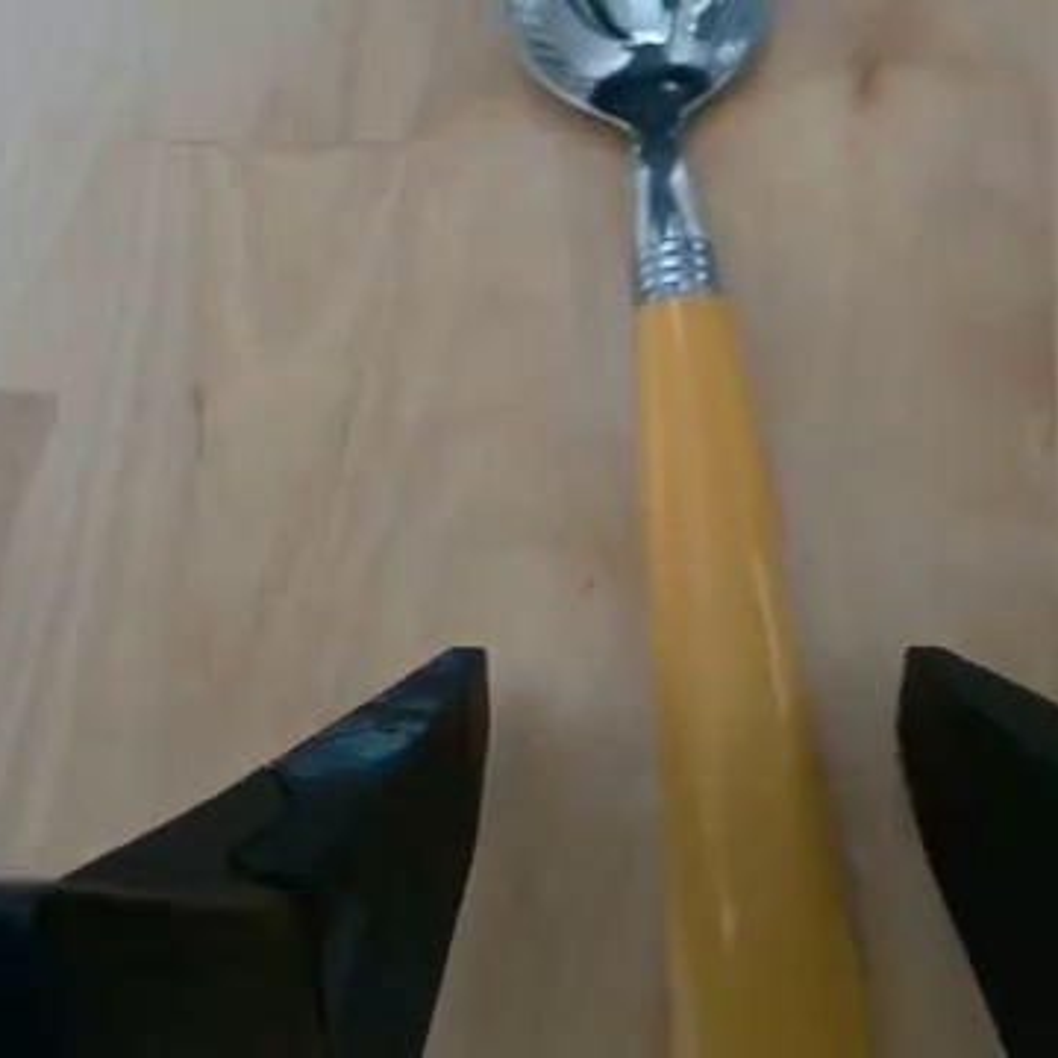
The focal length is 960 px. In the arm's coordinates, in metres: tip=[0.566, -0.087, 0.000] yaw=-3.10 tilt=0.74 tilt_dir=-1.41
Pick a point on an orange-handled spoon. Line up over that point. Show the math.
Orange-handled spoon: at (715, 589)
Spot straight below the gripper: (688, 707)
Gap right in the image ≈ 0.004 m
Gap up in the image ≈ 0.010 m
Image right, in the arm's axes = (cos(yaw), sin(yaw)) = (cos(-3.10), sin(-3.10)) = (-0.999, -0.042)
Image up, in the arm's axes = (-sin(yaw), cos(yaw)) = (0.042, -0.999)
Move = gap right · image right + gap up · image up = 0.004 · (-0.999, -0.042) + 0.010 · (0.042, -0.999) = (-0.004, -0.010) m
New position = tip + move = (0.566, -0.087) + (-0.004, -0.010) = (0.562, -0.097) m
Distance to move = √((-0.004)² + (-0.010)²) = 0.011 m
Lined up already (within 0.02 m)? 0.011 < 0.02, so yes
